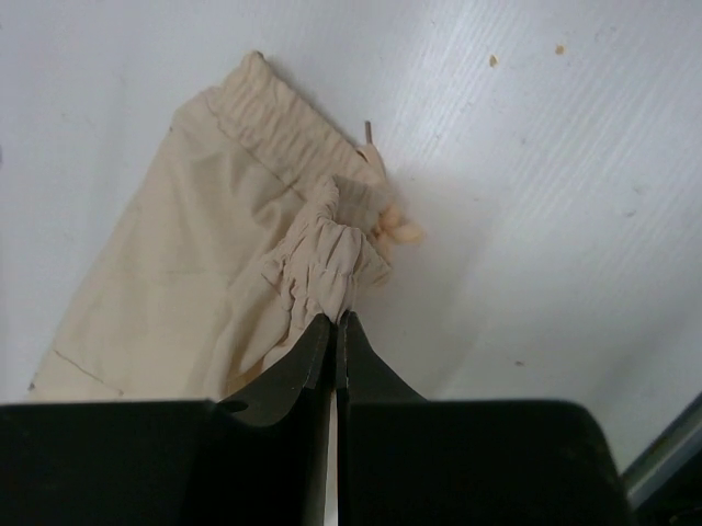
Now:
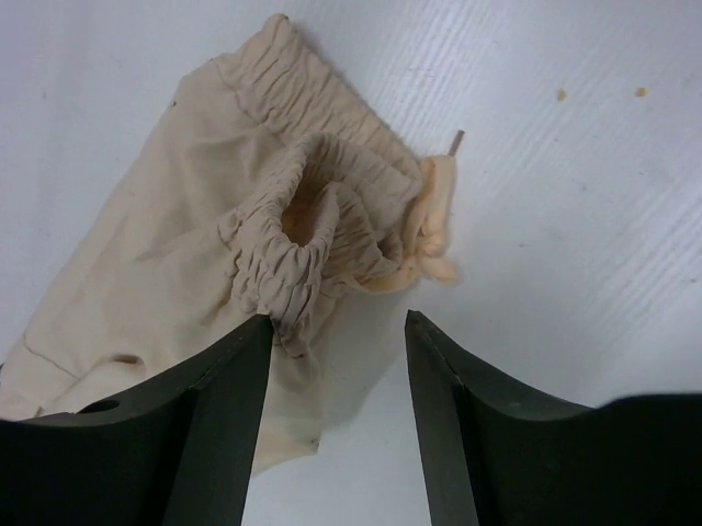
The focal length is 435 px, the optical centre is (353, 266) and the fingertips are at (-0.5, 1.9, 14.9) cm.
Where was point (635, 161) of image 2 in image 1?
[563, 111]
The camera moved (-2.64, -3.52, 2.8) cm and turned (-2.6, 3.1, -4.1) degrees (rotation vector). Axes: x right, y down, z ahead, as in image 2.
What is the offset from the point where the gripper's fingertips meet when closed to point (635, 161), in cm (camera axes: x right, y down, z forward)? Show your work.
Same point in image 1: (563, 111)
Lens distortion: small
Corrected for the turn = (563, 111) rotated by (2.6, -3.1, 4.1) degrees = (549, 107)
Shift in x = 549 - 635 = -86 px
Pixels from centre = 549 - 353 = 196 px
Depth = (focal length * move right - pixels from centre * move ahead) / shift = (435 * (-2.64) - 196 * 2.8) / (-86) = (-1148.4 - 548.8) / (-86) = -1697.2 / (-86) = 19.7 cm
Right of the camera: about 12.9 cm
Down from the camera: about -4.8 cm
From the fingertips = (right, down, depth) - fingertips = (12.9, -4.8, 19.7) - (-0.5, 1.9, 14.9) = (13.4, -6.7, 4.8) cm
Between the fingers? no
